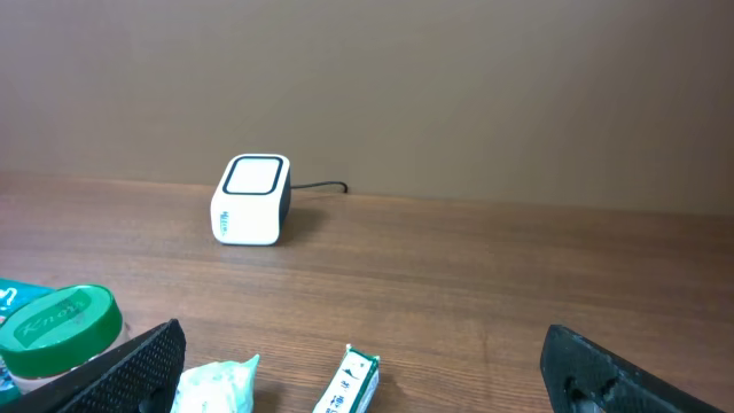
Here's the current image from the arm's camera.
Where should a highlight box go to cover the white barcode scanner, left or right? Left
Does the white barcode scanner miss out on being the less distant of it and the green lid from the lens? Yes
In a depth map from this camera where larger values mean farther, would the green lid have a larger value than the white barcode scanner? No
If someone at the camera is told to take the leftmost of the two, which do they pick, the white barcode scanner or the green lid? The green lid
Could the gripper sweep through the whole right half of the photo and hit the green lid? No
